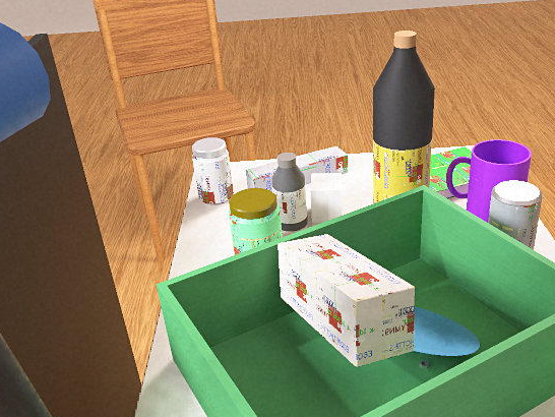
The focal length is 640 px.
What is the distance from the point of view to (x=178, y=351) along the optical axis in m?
0.754

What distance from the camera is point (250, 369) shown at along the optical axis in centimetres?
77.6

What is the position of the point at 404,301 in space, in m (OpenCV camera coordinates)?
(0.128, 0.094, 0.639)

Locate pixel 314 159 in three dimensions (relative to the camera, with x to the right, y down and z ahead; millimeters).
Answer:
(69, -91, 1174)

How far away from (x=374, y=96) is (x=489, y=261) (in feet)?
0.936

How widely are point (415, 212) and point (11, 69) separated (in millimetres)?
633

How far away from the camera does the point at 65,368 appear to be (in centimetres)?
112.9

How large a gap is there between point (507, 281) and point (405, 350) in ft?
0.691

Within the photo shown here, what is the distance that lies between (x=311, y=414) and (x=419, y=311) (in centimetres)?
21.8

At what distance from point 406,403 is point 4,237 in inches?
25.55

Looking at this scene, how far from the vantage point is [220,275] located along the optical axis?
2.537ft

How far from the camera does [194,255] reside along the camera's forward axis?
1003mm

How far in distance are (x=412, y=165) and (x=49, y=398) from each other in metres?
0.695

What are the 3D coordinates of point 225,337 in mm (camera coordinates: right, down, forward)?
(-68, 166, 821)

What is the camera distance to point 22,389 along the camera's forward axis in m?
0.378

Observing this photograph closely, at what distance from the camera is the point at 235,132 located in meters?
2.167

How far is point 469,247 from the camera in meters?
0.834

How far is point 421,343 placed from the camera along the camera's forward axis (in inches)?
29.29
